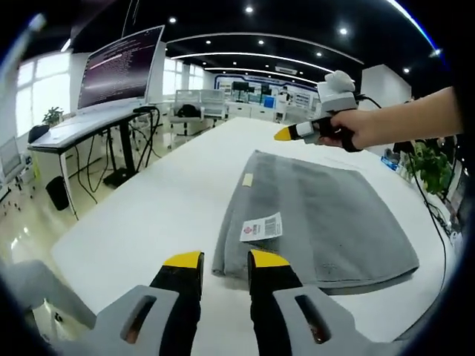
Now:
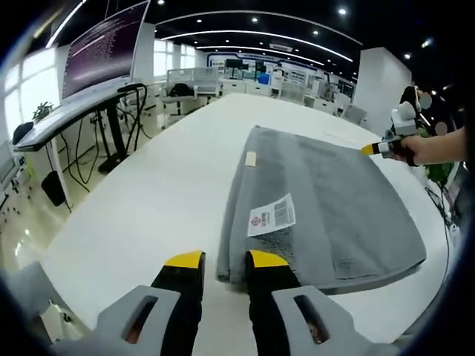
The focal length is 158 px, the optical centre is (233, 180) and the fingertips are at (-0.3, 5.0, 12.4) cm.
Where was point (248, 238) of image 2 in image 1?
[241, 242]
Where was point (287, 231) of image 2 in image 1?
[275, 240]
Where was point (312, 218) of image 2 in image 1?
[298, 231]
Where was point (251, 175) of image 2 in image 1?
[246, 193]
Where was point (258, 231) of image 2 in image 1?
[249, 237]
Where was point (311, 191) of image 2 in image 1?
[300, 208]
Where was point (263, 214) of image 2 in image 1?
[255, 226]
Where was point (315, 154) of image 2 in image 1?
[309, 175]
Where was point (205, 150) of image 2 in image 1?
[210, 170]
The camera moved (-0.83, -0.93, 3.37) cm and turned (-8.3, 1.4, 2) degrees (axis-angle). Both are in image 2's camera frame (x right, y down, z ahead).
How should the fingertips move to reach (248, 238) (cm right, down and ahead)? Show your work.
Match in image 1: (241, 242)
Lens distortion: small
Without the rotation = (241, 242) rotated by (8.3, -1.4, -2) degrees = (239, 217)
Disparity in y = 217 − 238 = -21 px
Pixels from centre = 217 − 180 = 37 px
Depth = (focal length × move down − pixels from centre × move ahead) / disparity = (158 × (-0.93) − 37 × 3.37) / (-21) = (-146.94 − 124.69) / (-21) = -271.63 / (-21) = 12.9 cm
Right of the camera ≈ 1.4 cm
Down from the camera ≈ 5.0 cm
Offset = (right, down, depth) − fingertips = (1.4, 5.0, 12.9) − (-0.3, 5.0, 12.4) = (1.7, 0.0, 0.5) cm
Would closing now pinch that exact spot? maybe
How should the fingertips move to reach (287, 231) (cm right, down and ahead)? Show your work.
Match in image 1: (275, 240)
Lens distortion: small
Without the rotation = (275, 240) rotated by (8.3, -1.4, -2) degrees = (271, 213)
Disparity in y = 213 − 231 = -18 px
Pixels from centre = 213 − 180 = 33 px
Depth = (focal length × move down − pixels from centre × move ahead) / disparity = (158 × (-0.93) − 33 × 3.37) / (-18) = (-146.94 − 111.21) / (-18) = -258.15 / (-18) = 14.3 cm
Right of the camera ≈ 5.4 cm
Down from the camera ≈ 5.0 cm
Offset = (right, down, depth) − fingertips = (5.4, 5.0, 14.3) − (-0.3, 5.0, 12.4) = (5.7, 0.0, 1.9) cm
Would closing now pinch that exact spot? no
